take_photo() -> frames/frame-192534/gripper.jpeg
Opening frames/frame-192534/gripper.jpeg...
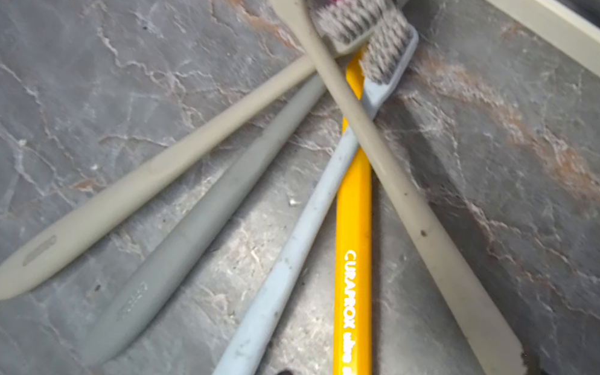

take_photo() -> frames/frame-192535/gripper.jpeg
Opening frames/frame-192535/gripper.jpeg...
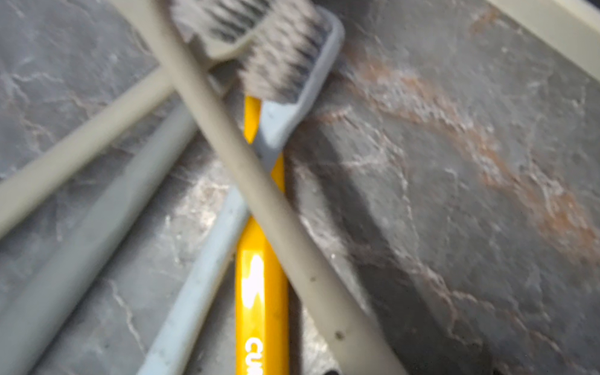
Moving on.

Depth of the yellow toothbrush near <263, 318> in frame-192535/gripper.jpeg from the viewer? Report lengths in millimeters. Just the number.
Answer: 101
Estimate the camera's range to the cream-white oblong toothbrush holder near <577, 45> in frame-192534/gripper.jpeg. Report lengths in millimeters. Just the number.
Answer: 105
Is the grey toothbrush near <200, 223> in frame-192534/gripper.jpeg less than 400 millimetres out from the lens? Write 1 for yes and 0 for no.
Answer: 1
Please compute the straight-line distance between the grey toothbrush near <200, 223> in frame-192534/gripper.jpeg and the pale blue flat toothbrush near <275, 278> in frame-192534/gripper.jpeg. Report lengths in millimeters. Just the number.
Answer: 33
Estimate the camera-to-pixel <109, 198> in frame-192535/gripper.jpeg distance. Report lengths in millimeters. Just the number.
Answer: 111
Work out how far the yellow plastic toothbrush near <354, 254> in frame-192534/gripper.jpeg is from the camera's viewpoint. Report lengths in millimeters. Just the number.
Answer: 134
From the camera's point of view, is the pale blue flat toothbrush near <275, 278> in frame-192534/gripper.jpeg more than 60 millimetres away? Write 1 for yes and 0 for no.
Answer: 1
